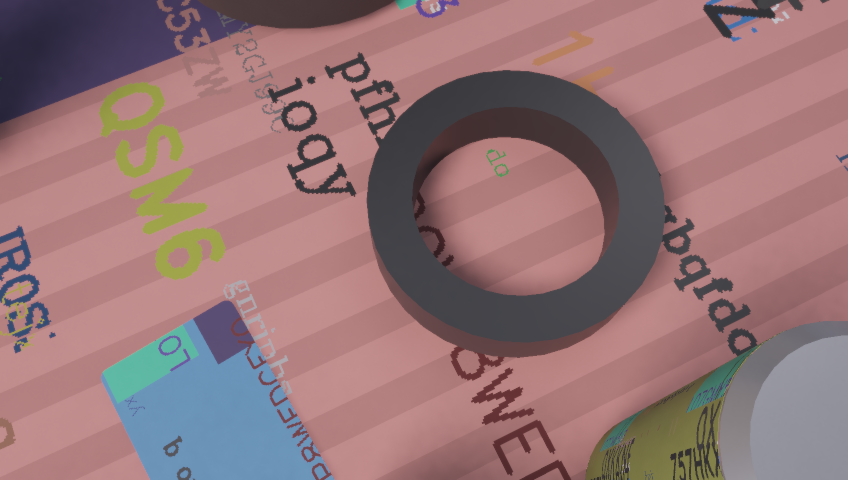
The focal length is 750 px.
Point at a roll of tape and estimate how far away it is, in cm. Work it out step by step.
Pixel: (551, 126)
Endpoints: (401, 114), (621, 307)
Size in pixels = sqrt((621 - 401)^2 + (307 - 114)^2) = 293 px
Physical size ≈ 10.9 cm
Distance from the camera = focal length * physical size / size in pixels = 750 * 10.9 / 293 = 27.9 cm
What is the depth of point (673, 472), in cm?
16.6
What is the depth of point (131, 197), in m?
0.301
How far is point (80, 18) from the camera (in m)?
0.333
